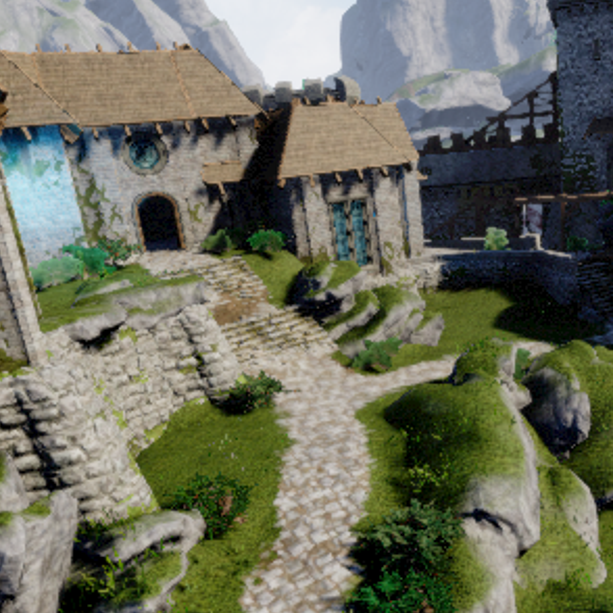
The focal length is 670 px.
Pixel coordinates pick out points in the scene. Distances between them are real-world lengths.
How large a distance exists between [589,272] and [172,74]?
22.3 meters

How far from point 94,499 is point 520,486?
9351mm

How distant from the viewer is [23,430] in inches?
574

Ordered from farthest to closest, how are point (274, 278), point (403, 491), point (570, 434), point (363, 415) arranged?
point (274, 278) > point (363, 415) > point (570, 434) > point (403, 491)

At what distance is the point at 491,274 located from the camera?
36069mm

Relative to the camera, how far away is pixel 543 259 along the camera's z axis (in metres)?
34.3

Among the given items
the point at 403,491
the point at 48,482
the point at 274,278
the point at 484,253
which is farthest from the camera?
the point at 484,253

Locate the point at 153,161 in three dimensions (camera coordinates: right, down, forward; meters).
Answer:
(-6.84, -6.64, 33.07)

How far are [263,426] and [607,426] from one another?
10.6m

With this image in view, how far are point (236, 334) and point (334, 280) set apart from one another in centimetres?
489

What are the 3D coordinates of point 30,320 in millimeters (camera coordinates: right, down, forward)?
(-5532, 334, 14821)

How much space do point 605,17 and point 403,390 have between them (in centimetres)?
4086

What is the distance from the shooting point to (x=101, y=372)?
20142mm

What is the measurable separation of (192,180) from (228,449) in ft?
56.9

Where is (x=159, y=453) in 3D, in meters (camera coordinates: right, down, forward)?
(-4.18, 4.38, 20.36)

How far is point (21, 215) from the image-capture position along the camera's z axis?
28456 mm

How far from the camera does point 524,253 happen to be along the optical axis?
35204 millimetres

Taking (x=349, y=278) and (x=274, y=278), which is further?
(x=274, y=278)

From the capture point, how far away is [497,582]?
13.3 meters

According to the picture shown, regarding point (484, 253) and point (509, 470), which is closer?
point (509, 470)

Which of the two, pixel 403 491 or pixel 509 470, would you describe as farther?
pixel 403 491

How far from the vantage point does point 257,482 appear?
1751 centimetres

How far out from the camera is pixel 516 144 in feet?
185
